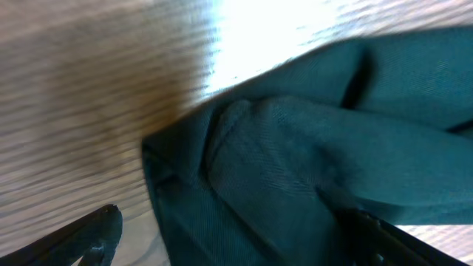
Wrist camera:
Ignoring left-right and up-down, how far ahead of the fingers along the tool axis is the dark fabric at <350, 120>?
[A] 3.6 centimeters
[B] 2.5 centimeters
[A]
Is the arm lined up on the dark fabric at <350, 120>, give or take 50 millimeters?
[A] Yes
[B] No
[B]
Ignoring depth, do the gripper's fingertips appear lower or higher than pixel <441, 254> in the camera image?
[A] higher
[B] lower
[A]
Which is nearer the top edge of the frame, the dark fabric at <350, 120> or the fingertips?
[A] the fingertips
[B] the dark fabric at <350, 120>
[B]
